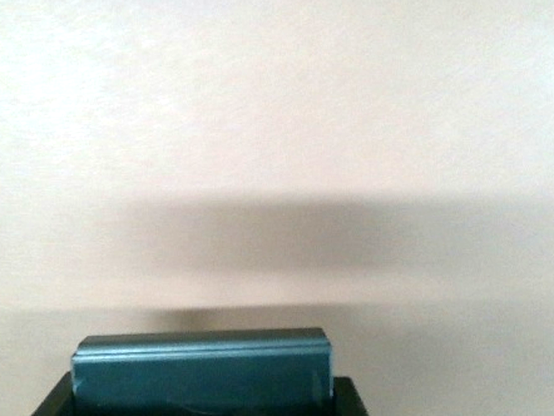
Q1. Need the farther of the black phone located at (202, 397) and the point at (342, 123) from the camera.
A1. the point at (342, 123)

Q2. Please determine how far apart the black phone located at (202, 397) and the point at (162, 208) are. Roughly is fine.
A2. approx. 83 millimeters

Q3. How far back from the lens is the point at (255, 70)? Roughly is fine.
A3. approx. 190 millimeters

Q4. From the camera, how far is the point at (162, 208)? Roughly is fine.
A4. approx. 191 millimeters

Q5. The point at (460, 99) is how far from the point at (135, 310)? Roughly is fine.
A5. approx. 157 millimeters

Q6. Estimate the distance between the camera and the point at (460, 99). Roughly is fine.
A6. approx. 200 millimeters

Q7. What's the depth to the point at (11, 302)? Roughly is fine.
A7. approx. 188 millimeters

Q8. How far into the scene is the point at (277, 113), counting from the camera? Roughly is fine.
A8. approx. 193 millimeters

